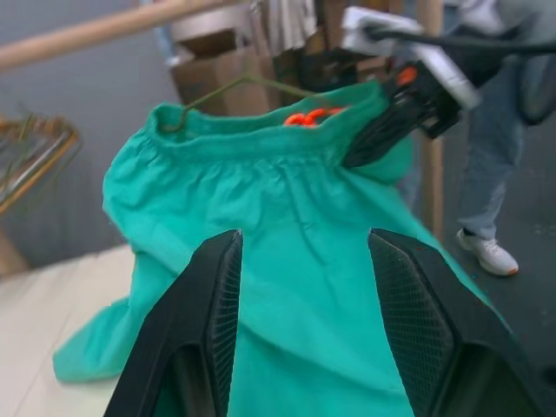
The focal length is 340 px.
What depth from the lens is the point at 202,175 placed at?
0.996 ft

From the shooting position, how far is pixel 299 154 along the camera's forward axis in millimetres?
301

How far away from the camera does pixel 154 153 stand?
300 millimetres

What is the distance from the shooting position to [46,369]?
15.22 inches

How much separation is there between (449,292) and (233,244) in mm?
50

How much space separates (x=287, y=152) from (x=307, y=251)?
88 millimetres

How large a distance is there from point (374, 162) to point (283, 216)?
9.2 centimetres

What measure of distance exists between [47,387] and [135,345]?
40.8 cm

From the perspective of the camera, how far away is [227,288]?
0.08m

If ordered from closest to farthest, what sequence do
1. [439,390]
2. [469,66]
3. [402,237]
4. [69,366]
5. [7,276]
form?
[439,390] < [402,237] < [469,66] < [69,366] < [7,276]

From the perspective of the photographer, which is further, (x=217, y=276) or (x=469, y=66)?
(x=469, y=66)

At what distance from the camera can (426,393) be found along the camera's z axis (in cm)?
6.8

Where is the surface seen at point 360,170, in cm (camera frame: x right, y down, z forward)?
(7.1, -3.5, 29.9)

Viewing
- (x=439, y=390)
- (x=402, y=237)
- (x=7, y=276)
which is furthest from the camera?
(x=7, y=276)

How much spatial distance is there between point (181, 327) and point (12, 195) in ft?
2.21

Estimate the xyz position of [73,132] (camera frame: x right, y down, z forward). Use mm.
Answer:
(-388, -148, 641)

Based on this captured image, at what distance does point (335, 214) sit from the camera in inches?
12.02

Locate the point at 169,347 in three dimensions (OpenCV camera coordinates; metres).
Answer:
(-0.019, 0.025, 0.061)

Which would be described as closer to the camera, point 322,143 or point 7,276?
point 322,143

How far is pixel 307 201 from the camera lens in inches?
12.03

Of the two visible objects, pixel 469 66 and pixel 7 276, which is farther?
pixel 7 276

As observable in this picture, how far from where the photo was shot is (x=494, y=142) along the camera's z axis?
95.4 cm

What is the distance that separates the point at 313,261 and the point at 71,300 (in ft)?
1.35
